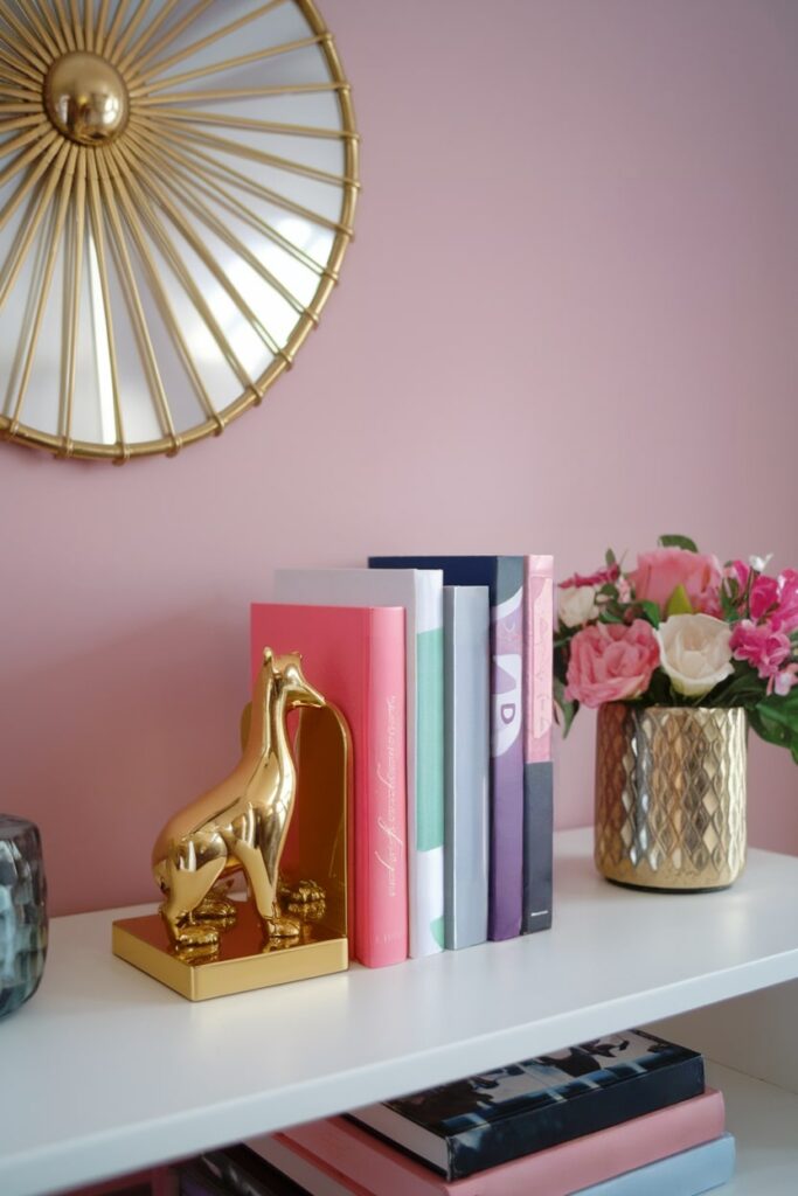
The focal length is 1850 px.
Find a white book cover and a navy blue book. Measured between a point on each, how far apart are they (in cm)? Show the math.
White book cover: pixel (417, 713), depth: about 112.4 cm
Navy blue book: pixel (501, 717), depth: about 115.6 cm
Gap across the image: about 5.3 cm
Depth gap = 115.6 - 112.4 = 3.2 cm
Distance = sqrt(gap across the image^2 + depth gap^2) = sqrt(5.3^2 + 3.2^2) = 6.2 cm
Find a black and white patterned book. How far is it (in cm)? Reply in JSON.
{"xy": [536, 1101], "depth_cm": 113.6}
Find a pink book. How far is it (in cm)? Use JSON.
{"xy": [539, 739], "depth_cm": 117.6}
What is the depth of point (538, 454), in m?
1.469
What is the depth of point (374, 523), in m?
1.366
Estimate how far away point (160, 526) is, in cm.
125.5
